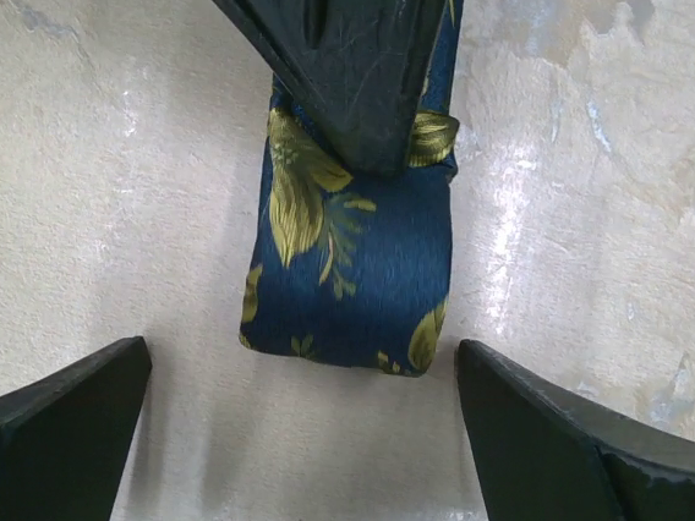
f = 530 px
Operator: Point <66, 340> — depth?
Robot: Along the camera's viewing axis, point <66, 340> is 15.0 cm out.
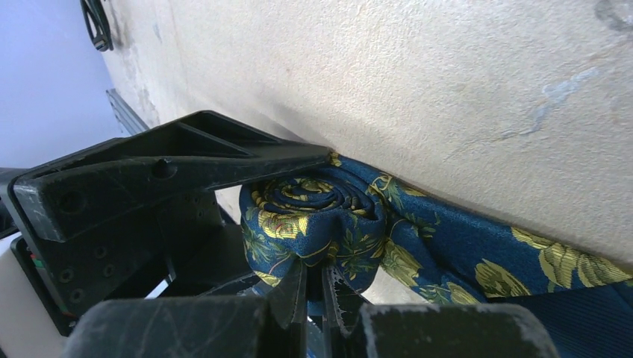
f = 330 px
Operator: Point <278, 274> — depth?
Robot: Along the camera's viewing axis, point <278, 274> is 14.4 cm out.
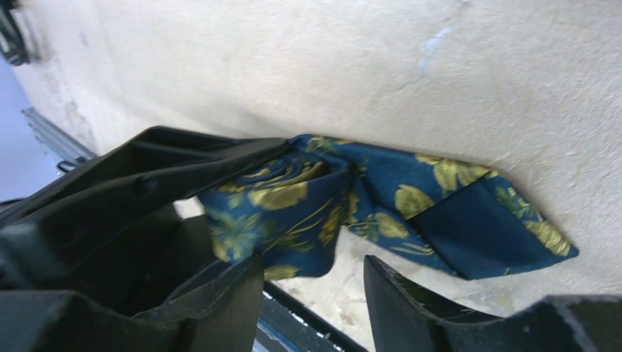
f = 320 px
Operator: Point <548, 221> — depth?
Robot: Along the camera's viewing axis, point <548, 221> is 12.6 cm out.
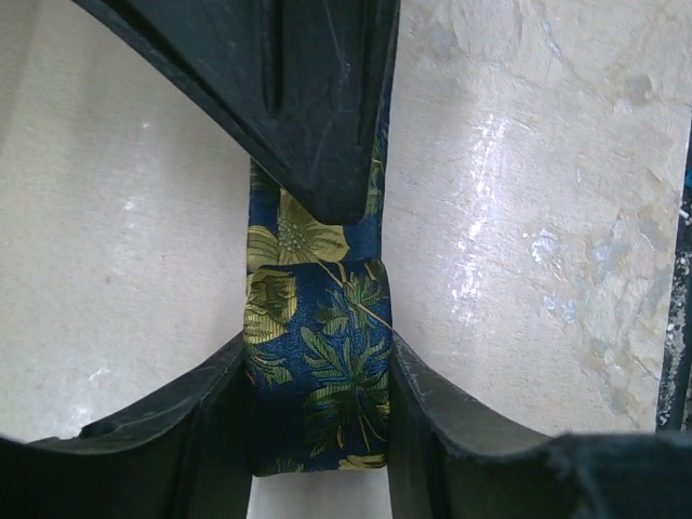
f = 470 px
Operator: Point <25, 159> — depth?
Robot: Along the camera's viewing axis, point <25, 159> is 16.3 cm out.
